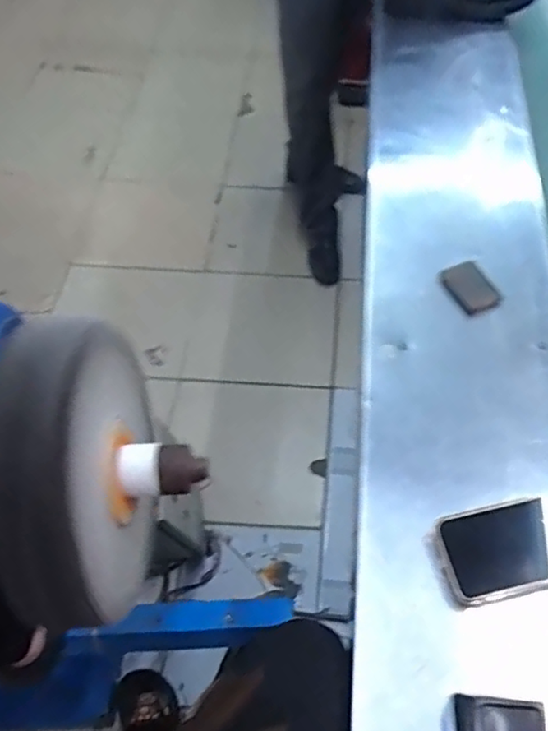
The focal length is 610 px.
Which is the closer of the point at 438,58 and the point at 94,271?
the point at 438,58

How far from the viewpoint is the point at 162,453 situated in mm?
521

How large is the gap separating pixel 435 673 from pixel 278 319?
1.32 meters

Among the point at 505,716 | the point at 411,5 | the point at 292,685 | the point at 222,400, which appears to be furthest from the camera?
the point at 222,400

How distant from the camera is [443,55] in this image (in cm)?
123.1

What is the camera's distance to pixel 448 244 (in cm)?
77.2

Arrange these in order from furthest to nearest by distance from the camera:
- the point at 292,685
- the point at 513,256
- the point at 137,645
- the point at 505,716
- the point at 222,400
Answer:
1. the point at 222,400
2. the point at 137,645
3. the point at 513,256
4. the point at 292,685
5. the point at 505,716

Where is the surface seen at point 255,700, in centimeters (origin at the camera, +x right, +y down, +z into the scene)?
(-1.5, 26.4, 44.9)

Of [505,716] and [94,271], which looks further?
[94,271]

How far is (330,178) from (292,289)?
1.139 ft

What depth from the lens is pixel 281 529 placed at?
52.80 inches

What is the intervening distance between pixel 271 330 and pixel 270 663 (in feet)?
4.40

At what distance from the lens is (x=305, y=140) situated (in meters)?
1.94

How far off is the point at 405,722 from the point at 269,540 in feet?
2.70

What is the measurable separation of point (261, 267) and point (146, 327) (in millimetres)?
384

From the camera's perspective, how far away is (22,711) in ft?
3.63

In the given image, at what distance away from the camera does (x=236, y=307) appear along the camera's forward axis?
1.80 m

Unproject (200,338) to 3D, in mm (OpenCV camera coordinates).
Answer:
(-202, -65, 1772)

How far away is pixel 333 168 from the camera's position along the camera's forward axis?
6.202 ft

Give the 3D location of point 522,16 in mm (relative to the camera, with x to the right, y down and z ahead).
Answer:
(448, -610, 1167)

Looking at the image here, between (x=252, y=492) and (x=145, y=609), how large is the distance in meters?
0.58

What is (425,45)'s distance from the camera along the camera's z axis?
3.998 ft

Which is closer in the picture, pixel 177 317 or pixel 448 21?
pixel 448 21
